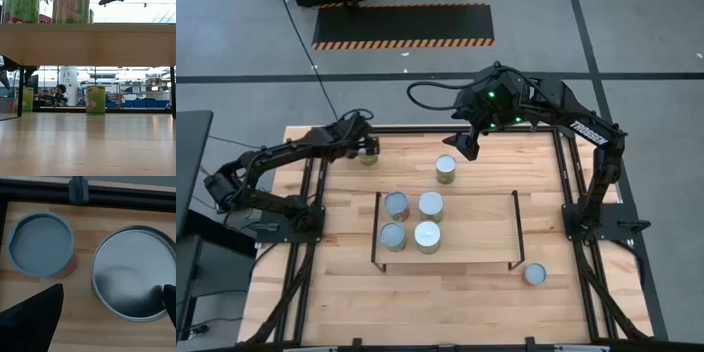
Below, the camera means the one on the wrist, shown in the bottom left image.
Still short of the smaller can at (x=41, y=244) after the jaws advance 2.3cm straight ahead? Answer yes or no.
Yes.
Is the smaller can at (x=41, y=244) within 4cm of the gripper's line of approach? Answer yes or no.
No.
